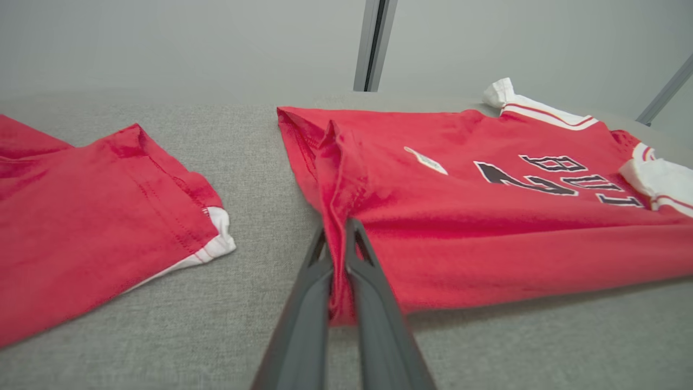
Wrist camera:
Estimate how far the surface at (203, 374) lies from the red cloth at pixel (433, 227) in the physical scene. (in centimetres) approx. 12.9 centimetres
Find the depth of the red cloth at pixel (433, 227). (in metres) approx. 0.147 metres
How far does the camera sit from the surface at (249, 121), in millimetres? approx. 253 millimetres
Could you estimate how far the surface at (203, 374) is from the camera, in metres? approx. 0.108 metres
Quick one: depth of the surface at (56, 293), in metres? approx. 0.113 metres
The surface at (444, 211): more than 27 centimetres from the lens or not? nope
